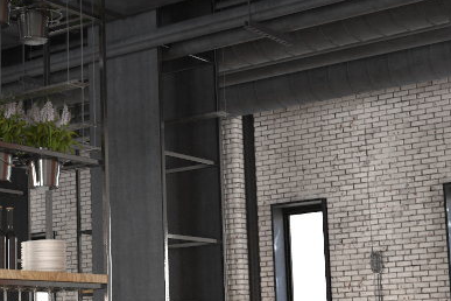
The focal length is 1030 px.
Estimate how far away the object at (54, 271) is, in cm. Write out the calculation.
Endpoints: (29, 271), (69, 271)
Actual size ~ 29.3 cm
Apparent size = 69 - 29 = 40 px
Distance = focal length * actual size / apparent size = 1030 * 29.3 / 40 = 754.5 cm
